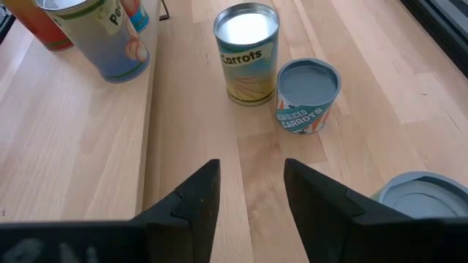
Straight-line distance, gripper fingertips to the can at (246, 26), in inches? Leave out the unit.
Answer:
7.0
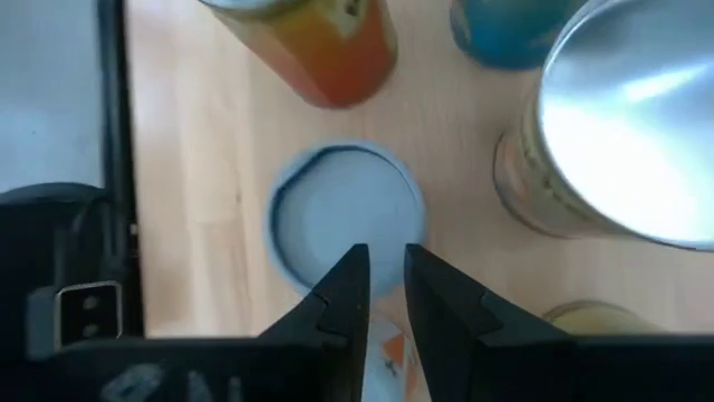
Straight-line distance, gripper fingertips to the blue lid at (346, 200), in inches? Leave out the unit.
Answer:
1.6
